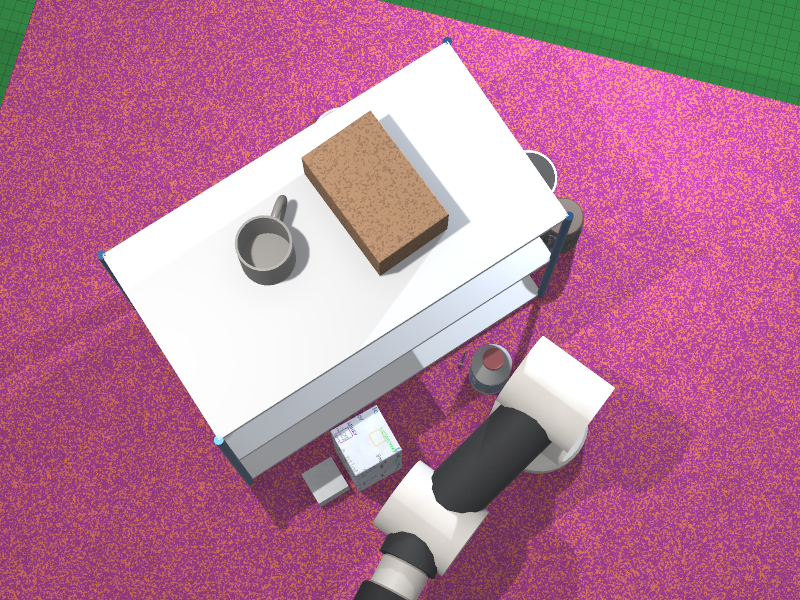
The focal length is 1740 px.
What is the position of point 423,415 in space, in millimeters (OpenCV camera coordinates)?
(34, 168, 2525)

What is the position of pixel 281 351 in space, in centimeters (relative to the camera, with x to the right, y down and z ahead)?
(-14.3, 6.2, 209.5)

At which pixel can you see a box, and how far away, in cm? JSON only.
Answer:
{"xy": [367, 448], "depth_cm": 231.1}

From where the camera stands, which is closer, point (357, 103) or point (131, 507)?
point (357, 103)

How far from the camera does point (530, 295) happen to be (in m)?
2.55

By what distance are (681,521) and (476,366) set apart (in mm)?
376

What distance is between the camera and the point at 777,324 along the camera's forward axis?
255.3cm

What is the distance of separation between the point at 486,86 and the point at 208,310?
721 mm

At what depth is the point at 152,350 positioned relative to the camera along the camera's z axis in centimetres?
254.5

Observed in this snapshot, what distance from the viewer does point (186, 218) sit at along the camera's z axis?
6.989 feet

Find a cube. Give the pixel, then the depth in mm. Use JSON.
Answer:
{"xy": [325, 481], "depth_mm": 2456}

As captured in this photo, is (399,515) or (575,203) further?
(575,203)

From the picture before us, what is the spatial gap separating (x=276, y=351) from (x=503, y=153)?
14.63 inches

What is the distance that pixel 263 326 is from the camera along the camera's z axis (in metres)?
2.10

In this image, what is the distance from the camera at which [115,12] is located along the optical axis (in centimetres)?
265.7

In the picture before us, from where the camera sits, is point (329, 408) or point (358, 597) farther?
point (329, 408)

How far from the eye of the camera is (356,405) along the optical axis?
251.7 centimetres

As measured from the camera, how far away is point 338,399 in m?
2.52

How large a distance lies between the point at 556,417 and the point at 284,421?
35.9 cm
